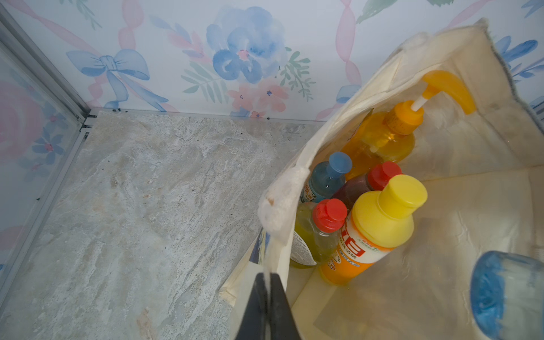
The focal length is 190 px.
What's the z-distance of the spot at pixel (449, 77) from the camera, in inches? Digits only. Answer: 8
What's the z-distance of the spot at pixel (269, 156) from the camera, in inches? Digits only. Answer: 17
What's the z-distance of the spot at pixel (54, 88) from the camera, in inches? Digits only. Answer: 15
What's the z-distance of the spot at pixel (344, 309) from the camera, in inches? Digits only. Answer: 11
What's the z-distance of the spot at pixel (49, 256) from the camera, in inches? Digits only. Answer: 12
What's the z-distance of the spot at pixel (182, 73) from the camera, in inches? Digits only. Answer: 16
